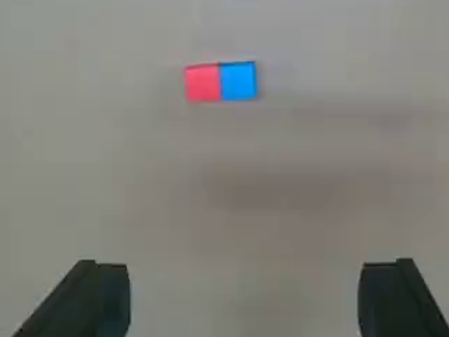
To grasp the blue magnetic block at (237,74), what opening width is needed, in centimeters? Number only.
4
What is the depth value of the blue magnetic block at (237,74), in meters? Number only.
0.56
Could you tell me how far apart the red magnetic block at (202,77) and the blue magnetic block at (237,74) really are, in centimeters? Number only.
4
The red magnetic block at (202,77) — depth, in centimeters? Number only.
57
